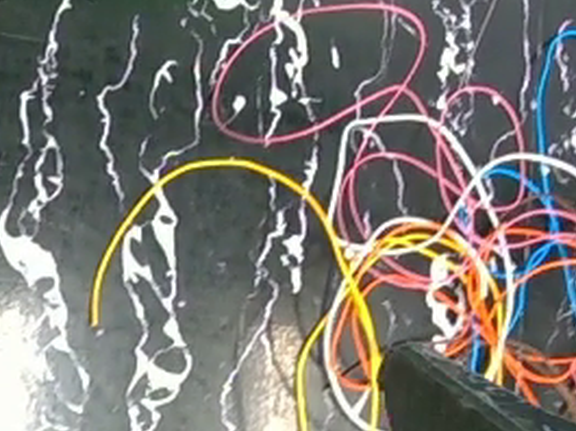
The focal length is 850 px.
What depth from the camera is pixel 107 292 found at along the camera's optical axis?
354mm

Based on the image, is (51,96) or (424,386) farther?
(51,96)

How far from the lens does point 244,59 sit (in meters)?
0.398

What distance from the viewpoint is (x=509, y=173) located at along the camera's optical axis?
0.475 metres

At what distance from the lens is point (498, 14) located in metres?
0.482

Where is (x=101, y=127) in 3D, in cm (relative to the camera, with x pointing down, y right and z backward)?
(-3.8, -8.0, -35.9)

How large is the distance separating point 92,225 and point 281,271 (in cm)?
9.4

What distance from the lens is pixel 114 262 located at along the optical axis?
0.357 m

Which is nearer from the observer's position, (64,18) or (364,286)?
(64,18)

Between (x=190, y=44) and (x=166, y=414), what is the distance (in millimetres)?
165

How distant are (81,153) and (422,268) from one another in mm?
186

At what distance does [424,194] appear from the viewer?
44.6cm

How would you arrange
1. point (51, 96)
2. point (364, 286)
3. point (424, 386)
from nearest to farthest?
point (424, 386), point (51, 96), point (364, 286)

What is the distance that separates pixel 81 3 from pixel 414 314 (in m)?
0.221

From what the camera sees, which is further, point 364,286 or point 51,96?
point 364,286

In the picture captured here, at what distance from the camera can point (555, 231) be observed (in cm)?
48.9

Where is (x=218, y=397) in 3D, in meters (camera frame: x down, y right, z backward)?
(0.082, -0.032, -0.378)

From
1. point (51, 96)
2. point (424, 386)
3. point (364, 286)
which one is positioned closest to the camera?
point (424, 386)

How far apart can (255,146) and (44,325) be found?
0.421 ft

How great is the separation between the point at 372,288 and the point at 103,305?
13.9cm

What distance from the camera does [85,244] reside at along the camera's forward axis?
1.152 ft

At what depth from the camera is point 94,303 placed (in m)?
0.351

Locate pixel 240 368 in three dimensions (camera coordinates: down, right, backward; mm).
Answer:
(70, -22, -385)
